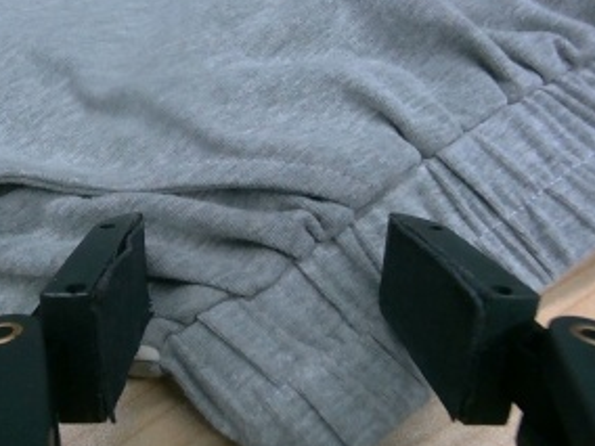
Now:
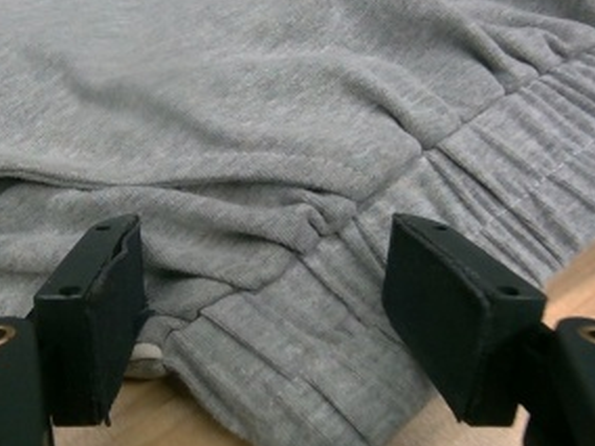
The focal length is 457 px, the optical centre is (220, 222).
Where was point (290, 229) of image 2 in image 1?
moved
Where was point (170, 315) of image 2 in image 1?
moved
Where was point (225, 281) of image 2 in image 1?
moved
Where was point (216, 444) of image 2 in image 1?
moved
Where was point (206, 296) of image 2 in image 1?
moved
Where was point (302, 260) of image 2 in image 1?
moved
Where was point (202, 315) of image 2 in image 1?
moved
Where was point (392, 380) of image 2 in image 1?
moved
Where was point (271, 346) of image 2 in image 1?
moved
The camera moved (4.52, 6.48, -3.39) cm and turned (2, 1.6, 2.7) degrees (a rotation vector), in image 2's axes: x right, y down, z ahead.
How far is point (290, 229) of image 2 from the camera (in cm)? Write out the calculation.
In image 1: it moved, so can't triangulate
Estimated depth ≈ 9.7 cm
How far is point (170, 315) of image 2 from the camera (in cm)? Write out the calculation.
In image 1: it moved, so can't triangulate
Estimated depth ≈ 9.4 cm
